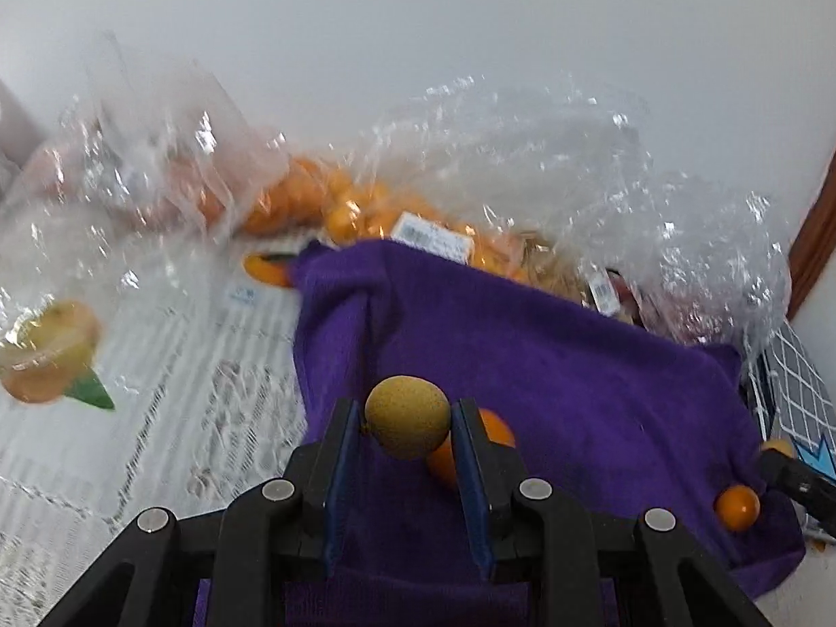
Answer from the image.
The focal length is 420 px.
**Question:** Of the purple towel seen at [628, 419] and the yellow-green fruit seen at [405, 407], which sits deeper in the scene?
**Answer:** The purple towel is the more distant one.

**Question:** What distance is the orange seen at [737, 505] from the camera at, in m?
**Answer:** The camera is 0.181 m from the orange seen at [737, 505].

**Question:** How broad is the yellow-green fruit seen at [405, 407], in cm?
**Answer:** Probably around 2.4 cm.

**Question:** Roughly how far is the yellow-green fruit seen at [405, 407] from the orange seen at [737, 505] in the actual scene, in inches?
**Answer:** It's about 9.6 in.

